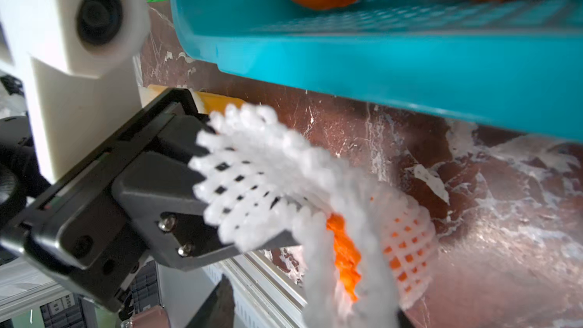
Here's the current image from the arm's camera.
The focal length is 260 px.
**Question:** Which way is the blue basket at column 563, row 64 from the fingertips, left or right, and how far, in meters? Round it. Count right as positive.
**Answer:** +0.05

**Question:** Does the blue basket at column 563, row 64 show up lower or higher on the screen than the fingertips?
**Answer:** higher

